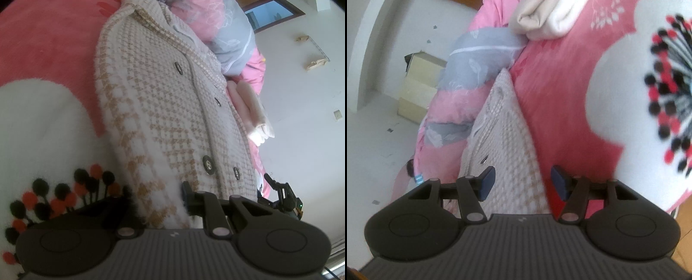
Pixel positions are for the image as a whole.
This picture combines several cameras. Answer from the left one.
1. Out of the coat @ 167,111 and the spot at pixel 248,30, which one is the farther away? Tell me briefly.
The spot at pixel 248,30.
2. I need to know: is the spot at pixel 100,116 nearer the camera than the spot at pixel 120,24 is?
Yes
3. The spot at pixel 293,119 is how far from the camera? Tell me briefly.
I'd estimate 124.1 cm.
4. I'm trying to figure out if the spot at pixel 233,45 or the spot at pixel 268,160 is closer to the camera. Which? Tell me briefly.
It's the spot at pixel 233,45.
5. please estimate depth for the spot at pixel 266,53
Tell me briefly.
The depth is 149.3 cm.
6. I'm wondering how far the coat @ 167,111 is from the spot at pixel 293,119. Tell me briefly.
About 158.9 cm apart.
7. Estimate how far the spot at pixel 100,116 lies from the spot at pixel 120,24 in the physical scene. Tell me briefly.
About 15.3 cm.
